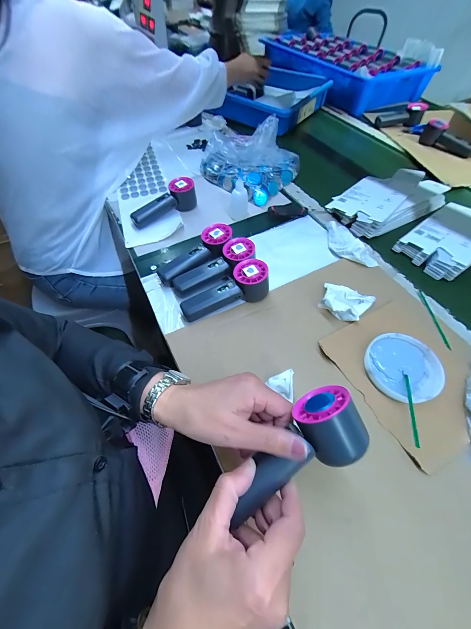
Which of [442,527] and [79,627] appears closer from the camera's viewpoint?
[79,627]

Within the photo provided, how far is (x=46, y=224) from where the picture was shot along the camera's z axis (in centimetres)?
62.3

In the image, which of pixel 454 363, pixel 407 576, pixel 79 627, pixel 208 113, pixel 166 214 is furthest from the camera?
pixel 208 113

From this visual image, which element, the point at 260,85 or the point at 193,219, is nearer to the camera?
the point at 193,219

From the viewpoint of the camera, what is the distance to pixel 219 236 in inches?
19.39

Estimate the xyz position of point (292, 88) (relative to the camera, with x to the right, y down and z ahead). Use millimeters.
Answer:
(220, -874, 1038)

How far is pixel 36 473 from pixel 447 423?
449 millimetres

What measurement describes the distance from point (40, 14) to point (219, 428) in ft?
2.615

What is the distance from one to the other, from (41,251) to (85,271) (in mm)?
103

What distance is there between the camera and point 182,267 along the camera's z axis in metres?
0.477

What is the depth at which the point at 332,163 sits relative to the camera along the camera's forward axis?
818 mm

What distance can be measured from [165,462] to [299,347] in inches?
10.06

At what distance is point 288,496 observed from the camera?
0.229 m

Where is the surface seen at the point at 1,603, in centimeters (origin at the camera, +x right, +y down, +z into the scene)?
(-11.4, 14.1, 13.1)

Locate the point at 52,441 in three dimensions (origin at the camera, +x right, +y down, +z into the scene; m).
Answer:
(-0.133, 0.092, 0.196)

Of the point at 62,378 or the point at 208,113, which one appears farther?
the point at 208,113

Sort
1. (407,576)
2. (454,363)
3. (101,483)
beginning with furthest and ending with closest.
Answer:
(454,363) → (407,576) → (101,483)

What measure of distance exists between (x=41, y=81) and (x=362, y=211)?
69.4 centimetres

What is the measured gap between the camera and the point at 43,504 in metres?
0.168

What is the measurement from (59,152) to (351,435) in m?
0.752

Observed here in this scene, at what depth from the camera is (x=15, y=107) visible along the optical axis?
53.4 cm

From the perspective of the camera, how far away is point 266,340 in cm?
43.9

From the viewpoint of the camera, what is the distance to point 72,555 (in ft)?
0.535
